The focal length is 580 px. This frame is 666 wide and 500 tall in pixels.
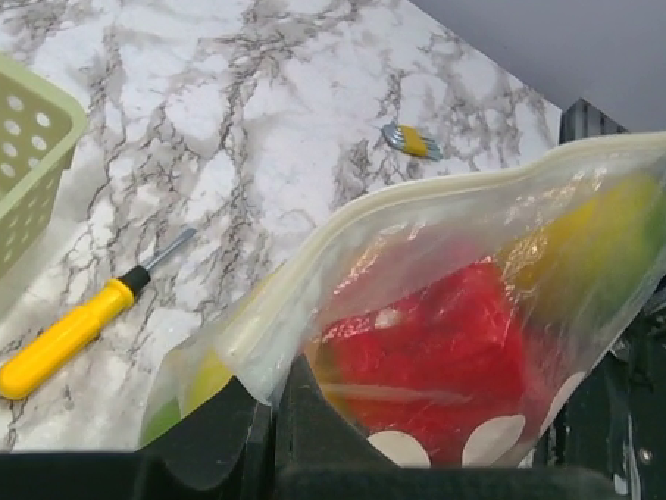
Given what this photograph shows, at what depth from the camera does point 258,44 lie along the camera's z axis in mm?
526

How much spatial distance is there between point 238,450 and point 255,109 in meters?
0.422

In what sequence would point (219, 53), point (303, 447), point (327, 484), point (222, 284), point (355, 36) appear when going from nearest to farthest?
point (327, 484)
point (303, 447)
point (222, 284)
point (219, 53)
point (355, 36)

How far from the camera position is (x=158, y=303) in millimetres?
331

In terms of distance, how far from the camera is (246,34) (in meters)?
0.526

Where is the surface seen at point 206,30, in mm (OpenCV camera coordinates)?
(-109, -188, 502)

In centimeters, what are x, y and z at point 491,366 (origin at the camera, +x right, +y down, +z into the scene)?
(5.0, 3.7, 18.1)

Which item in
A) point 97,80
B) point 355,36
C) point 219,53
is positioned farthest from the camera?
point 355,36

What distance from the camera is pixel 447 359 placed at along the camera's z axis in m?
0.174

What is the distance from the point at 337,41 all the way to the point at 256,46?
10.3 centimetres

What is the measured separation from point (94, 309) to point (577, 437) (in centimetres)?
36.1

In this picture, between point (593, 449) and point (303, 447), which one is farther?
point (593, 449)

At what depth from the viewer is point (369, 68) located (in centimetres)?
59.5

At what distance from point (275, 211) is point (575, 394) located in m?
0.280

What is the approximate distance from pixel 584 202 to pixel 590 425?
1.068ft

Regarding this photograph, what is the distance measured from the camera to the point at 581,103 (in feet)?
2.580

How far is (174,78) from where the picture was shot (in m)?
0.448

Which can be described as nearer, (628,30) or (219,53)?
(219,53)

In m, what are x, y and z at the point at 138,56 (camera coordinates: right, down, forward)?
(-0.149, -0.148, 0.443)

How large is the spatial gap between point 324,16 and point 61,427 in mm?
487

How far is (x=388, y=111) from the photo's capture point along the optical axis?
0.567m

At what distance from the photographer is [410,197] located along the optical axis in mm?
143
